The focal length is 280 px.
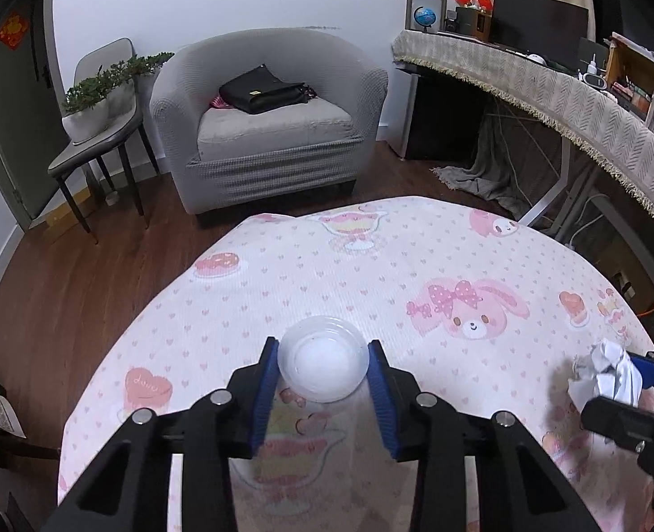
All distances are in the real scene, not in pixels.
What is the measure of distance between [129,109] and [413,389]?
1354 millimetres

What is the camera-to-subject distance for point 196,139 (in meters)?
0.673

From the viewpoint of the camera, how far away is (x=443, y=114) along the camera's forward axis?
1.124 metres

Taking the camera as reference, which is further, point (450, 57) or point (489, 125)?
point (489, 125)

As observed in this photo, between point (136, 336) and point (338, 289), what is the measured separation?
0.119 meters

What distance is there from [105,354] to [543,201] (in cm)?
158.2

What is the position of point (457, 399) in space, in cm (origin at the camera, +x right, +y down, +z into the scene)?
(6.3, 6.3, 11.0)

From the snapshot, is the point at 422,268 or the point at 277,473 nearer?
the point at 277,473

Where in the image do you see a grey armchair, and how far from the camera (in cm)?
[271,128], 72.3 cm

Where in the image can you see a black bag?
[258,94]

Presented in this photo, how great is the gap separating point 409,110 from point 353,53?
51.5 cm

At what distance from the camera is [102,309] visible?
27.78 inches

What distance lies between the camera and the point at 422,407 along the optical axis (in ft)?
0.236

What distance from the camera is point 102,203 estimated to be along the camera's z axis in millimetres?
1119

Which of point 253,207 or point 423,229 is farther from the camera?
point 253,207

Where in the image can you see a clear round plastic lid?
(323, 359)

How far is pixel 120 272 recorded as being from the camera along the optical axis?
81.2cm

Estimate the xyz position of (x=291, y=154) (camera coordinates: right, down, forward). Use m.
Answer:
(-0.106, -0.339, 0.786)

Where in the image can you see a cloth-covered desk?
(549, 92)

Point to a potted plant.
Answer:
[96, 110]

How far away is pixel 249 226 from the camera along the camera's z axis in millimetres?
192

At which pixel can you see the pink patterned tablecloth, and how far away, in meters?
[415,258], 0.168 meters

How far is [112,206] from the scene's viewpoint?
1.091m
